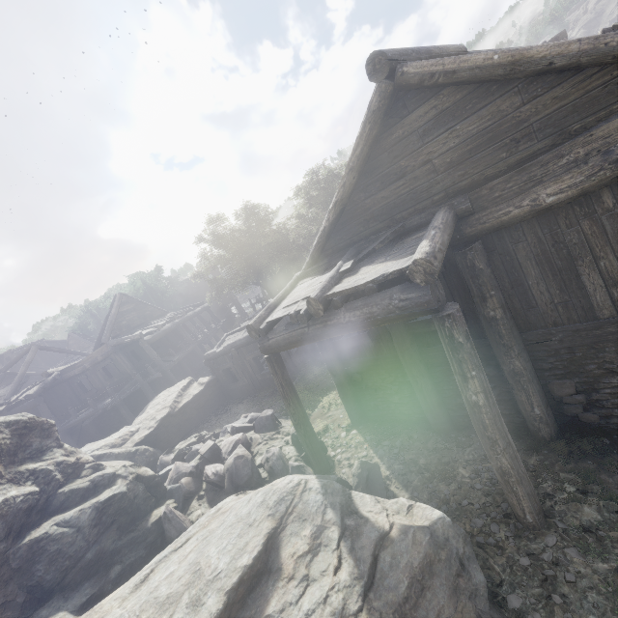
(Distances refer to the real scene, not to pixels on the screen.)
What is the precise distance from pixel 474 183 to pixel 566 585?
6.22 m

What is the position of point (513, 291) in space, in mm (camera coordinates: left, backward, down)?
(-3873, -5859, -339)

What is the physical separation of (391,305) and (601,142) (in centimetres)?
374

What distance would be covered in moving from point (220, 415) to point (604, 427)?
14.4m

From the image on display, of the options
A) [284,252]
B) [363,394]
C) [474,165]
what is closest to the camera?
[474,165]

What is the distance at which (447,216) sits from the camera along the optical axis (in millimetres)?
5531

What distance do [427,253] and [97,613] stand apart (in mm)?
8052

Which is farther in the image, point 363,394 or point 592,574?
point 363,394

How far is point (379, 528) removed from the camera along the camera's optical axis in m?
4.81

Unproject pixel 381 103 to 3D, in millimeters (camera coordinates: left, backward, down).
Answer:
(-1310, -5551, -3686)

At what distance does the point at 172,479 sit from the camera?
926 cm

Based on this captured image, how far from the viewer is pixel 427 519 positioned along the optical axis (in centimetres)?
488

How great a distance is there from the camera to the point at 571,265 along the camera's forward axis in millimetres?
5195

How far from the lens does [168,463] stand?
11.1 m

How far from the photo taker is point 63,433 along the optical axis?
19.6 m

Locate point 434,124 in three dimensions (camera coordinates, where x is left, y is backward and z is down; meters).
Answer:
(-2.22, -5.48, -3.28)

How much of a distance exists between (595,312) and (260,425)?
9.24m

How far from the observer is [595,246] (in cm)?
491

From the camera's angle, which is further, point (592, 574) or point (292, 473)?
point (292, 473)

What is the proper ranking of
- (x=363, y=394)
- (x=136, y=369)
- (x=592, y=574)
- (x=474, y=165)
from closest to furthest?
(x=592, y=574)
(x=474, y=165)
(x=363, y=394)
(x=136, y=369)

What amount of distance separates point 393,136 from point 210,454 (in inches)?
382

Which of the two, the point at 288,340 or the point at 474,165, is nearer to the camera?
the point at 474,165

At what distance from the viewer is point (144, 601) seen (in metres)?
4.88
